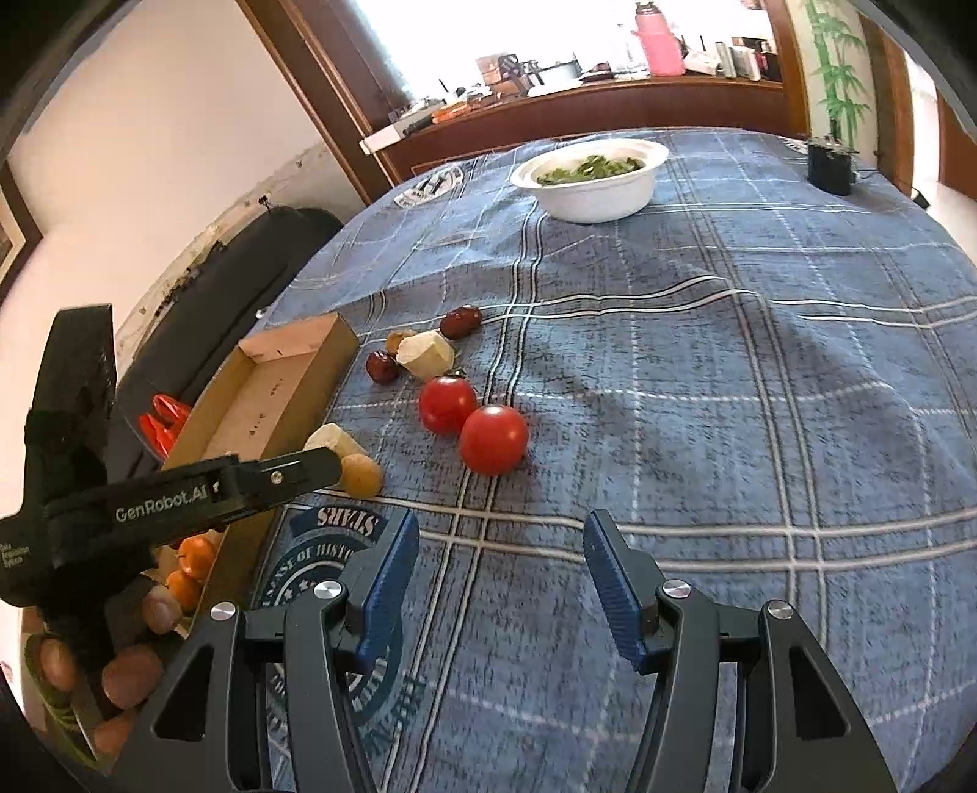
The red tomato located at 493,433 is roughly 3.2 centimetres across.
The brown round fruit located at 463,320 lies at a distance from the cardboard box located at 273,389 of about 22.5 centimetres.
